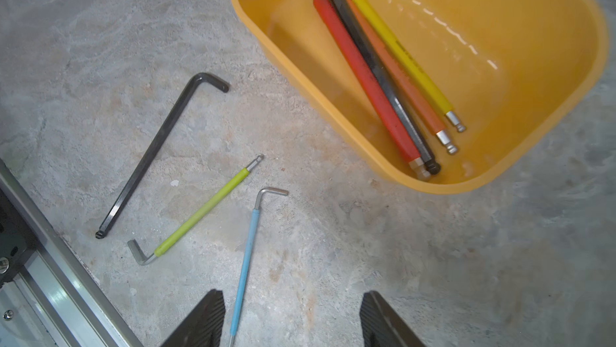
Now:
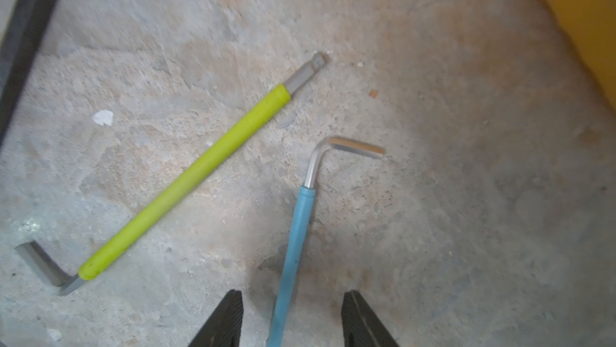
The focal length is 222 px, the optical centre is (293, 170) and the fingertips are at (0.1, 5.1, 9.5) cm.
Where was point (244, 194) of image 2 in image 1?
[230, 214]
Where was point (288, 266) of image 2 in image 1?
[247, 247]
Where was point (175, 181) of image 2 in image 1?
[200, 208]
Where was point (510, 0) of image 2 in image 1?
[332, 133]
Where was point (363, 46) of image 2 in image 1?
[278, 152]
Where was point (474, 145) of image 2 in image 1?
[327, 189]
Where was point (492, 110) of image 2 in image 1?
[332, 174]
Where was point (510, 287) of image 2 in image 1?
[356, 257]
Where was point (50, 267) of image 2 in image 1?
[139, 253]
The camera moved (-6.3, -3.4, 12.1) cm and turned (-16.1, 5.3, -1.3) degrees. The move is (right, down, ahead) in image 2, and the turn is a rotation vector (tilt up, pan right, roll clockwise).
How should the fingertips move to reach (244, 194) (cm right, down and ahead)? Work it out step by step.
Same point in image 1: (230, 214)
Lens distortion: small, but non-square pixels can throw off triangulation
Depth by eye: about 10.2 cm
Right of the camera = (x - centre x) * depth / focal length = (244 - 293) * 10.2 / 222 = -2.3 cm
Down from the camera = (y - centre y) * depth / focal length = (194 - 170) * 10.2 / 222 = 1.1 cm
From the fingertips = (right, down, depth) - fingertips = (-2.3, 1.1, 10.2) - (0.1, 5.1, 9.5) = (-2.4, -4.0, 0.7) cm
Would closing now pinch that exact spot? no
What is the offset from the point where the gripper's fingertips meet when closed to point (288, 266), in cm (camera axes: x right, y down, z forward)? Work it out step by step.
Same point in image 1: (247, 247)
Lens distortion: small
With the camera's turn undone = (247, 247) rotated by (16.1, -5.3, 1.3) degrees = (227, 181)
Disparity in y = 181 - 266 = -85 px
Pixels from centre = 181 - 170 = 11 px
Depth = (focal length * move down - pixels from centre * move ahead) / disparity = (222 * (-3.4) - 11 * 12.1) / (-85) = (-754.8 - 133.1) / (-85) = -887.9 / (-85) = 10.4 cm
Right of the camera: about -0.3 cm
Down from the camera: about 4.2 cm
From the fingertips = (right, down, depth) - fingertips = (-0.3, 4.2, 10.4) - (0.1, 5.1, 9.5) = (-0.4, -0.9, 0.9) cm
Would closing now pinch that exact spot? maybe
